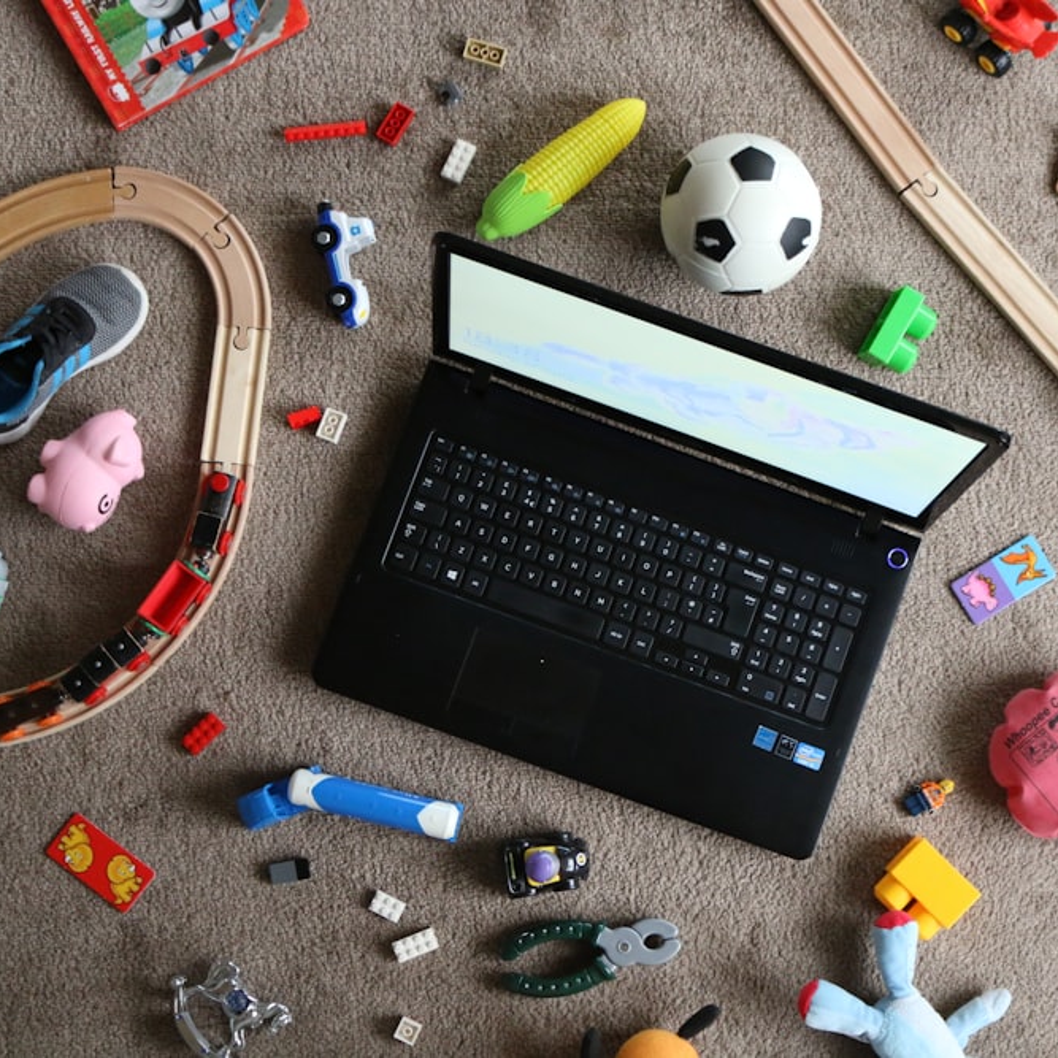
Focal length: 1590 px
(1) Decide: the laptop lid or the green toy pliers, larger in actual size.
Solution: laptop lid
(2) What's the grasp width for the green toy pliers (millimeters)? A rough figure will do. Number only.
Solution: 45
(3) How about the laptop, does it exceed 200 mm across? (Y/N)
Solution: Y
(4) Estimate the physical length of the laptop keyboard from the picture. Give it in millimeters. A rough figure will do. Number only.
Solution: 330
